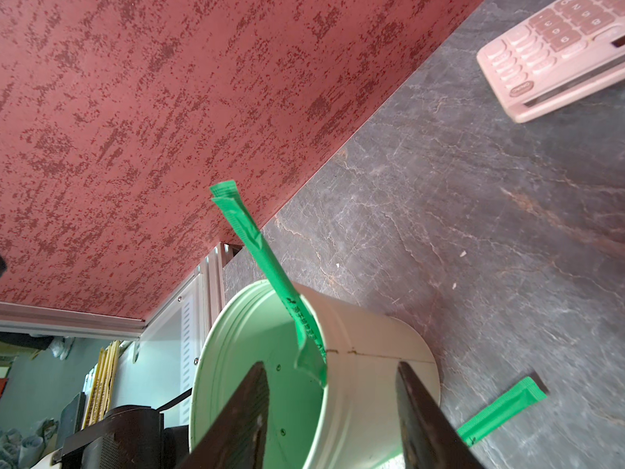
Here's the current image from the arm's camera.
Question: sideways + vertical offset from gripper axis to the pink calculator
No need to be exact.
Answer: Right 21 cm, up 12 cm

